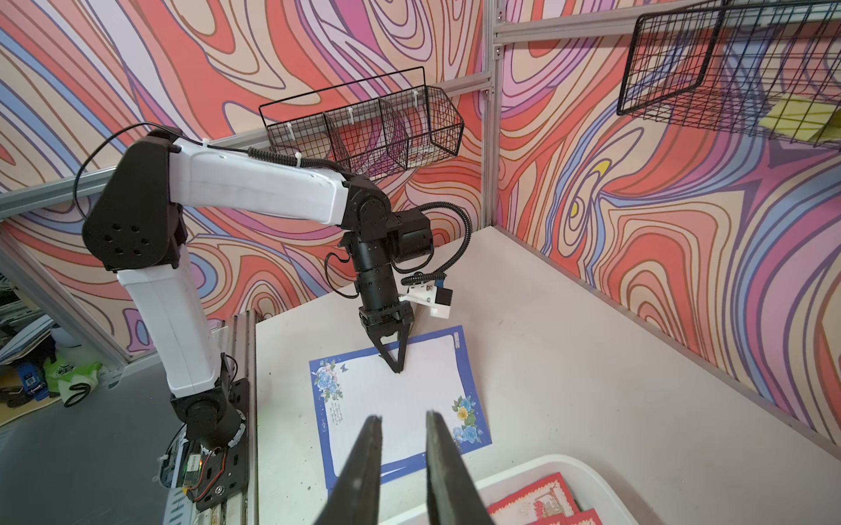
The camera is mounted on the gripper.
In which direction and by how much should the end effector translate sideways to align with the stationery paper located at <357, 389> (centimetres)?
Answer: left 8.5 centimetres
How much more forward travel do the fingers need to be level with the stationery paper located at <357, 389> (centimetres)?
Answer: 28.8 centimetres
